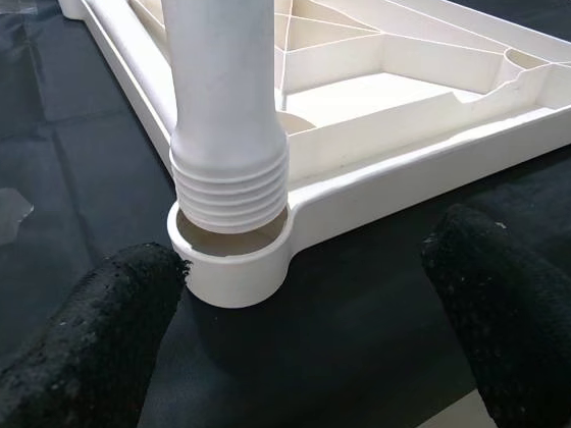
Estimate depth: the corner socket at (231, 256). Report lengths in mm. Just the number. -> 164
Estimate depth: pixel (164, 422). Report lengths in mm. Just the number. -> 152
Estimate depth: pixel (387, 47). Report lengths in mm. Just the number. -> 368
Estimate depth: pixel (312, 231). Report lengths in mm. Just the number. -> 198
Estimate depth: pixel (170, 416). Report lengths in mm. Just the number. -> 153
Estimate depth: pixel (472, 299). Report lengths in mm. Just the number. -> 81
